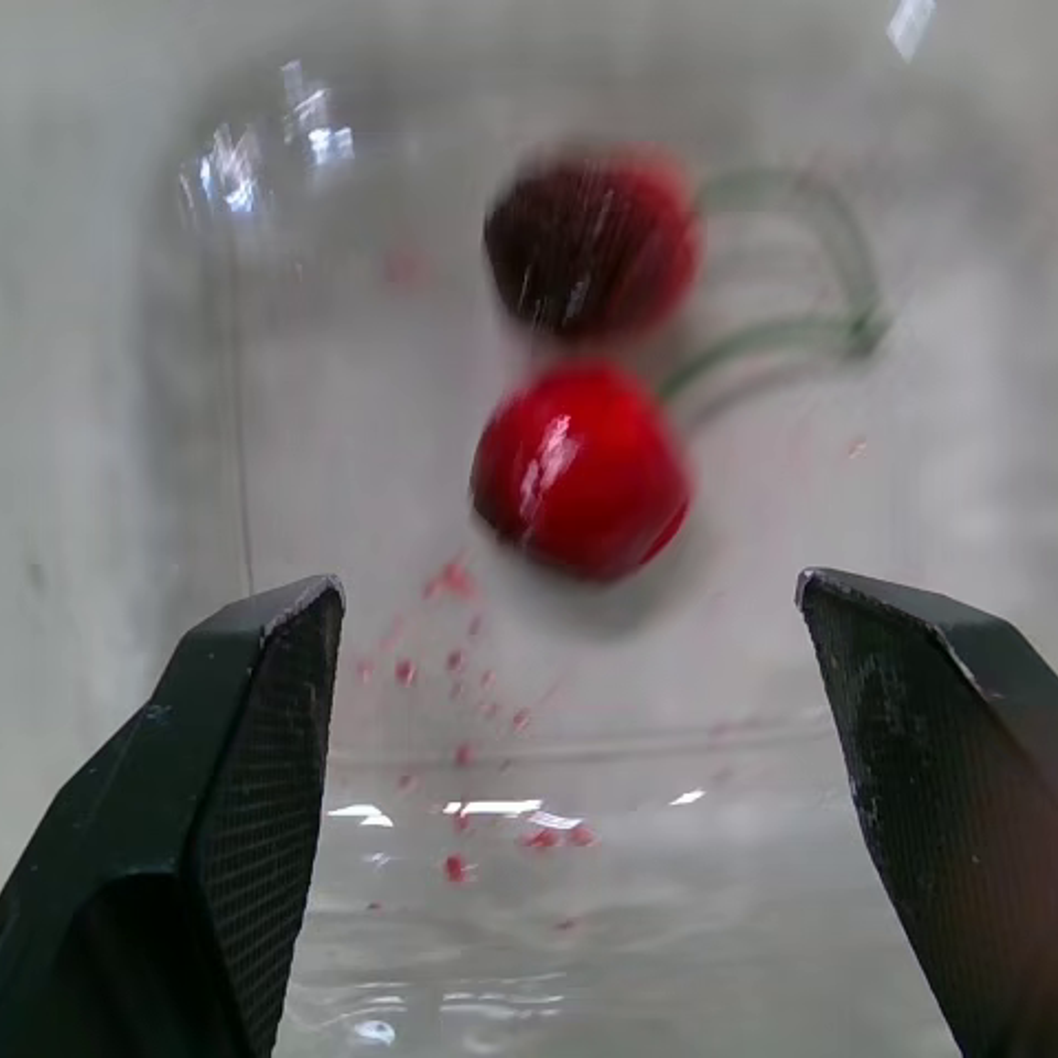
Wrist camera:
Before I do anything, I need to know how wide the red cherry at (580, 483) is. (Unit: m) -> 0.034 m.
